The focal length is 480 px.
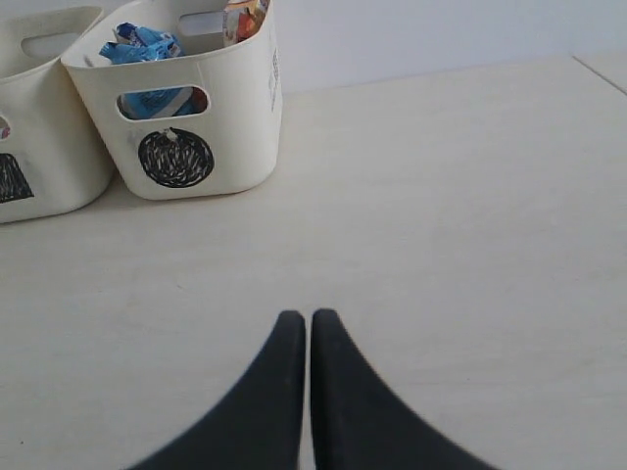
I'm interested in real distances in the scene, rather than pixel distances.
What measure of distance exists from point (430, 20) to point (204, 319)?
46.9 cm

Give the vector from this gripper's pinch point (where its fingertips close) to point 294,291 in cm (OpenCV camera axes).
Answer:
(-1.3, 2.6, 24.5)

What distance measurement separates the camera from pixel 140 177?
0.463 metres

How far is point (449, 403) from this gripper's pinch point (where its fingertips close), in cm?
19.3

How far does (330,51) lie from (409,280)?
38.1 centimetres

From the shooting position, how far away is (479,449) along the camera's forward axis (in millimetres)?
256

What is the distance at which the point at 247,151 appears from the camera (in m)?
0.454

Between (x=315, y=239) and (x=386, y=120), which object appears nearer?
(x=315, y=239)

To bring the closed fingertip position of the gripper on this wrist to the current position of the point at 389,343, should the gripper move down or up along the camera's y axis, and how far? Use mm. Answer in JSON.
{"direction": "down", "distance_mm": 52}

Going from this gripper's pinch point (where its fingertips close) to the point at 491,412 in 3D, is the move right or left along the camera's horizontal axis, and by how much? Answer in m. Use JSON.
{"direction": "right", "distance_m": 0.101}

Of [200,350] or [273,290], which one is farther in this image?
[273,290]

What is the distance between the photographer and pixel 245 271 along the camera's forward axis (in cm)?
38.8

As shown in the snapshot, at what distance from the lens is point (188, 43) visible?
0.615 meters

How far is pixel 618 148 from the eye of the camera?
0.460 m

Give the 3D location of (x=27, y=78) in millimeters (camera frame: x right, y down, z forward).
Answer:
(-236, -114, 406)

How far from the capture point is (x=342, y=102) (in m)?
0.619

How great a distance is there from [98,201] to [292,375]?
473mm

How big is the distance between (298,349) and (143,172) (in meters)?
0.401

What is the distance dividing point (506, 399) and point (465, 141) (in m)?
0.295

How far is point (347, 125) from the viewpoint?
0.566m

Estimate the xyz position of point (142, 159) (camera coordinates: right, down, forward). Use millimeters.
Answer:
(-156, -52, 447)

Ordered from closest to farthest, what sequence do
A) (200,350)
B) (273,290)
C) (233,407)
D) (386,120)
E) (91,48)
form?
1. (233,407)
2. (200,350)
3. (273,290)
4. (91,48)
5. (386,120)

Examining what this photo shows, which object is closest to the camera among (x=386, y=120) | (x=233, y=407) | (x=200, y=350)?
(x=233, y=407)

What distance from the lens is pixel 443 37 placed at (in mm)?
624

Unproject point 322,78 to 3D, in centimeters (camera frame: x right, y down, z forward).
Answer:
(1.5, -18.4, 65.3)

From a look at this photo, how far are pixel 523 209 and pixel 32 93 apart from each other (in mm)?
425

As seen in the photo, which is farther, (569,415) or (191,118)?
(191,118)
